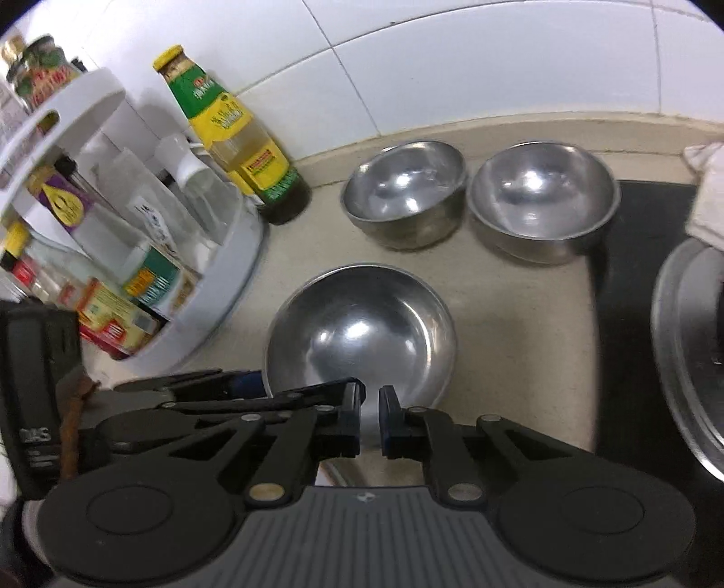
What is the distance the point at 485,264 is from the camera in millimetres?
259

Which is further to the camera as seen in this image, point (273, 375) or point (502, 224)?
point (502, 224)

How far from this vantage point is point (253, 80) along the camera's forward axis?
12.44 inches

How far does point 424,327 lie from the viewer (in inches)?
7.42

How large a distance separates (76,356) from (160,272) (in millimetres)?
182

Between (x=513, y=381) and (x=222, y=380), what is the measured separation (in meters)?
0.192

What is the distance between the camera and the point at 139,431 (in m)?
0.123

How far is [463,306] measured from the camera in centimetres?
24.9

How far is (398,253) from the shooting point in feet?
1.008

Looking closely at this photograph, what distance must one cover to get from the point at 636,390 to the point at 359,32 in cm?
37.9

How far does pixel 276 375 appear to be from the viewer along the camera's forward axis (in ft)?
0.616

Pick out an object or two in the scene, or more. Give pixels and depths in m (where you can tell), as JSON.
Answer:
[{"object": "white round condiment rack", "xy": [136, 226]}, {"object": "wide shallow steel bowl", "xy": [362, 326], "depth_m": 0.204}, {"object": "yellow-labelled sauce bottle", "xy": [235, 131], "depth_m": 0.309}, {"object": "steel lid", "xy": [688, 344]}, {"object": "black stovetop", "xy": [642, 271], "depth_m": 0.185}]

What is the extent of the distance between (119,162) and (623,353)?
46.2cm

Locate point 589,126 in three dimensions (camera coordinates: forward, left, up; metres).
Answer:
(0.246, -0.229, 0.189)

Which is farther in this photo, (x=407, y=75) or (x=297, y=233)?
(x=297, y=233)

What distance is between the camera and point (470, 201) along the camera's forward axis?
0.750 ft

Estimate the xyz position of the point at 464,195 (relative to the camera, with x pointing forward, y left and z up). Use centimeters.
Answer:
(24.4, -7.9, 9.2)

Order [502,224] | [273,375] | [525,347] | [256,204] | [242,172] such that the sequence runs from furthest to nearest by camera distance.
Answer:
[256,204], [242,172], [502,224], [525,347], [273,375]
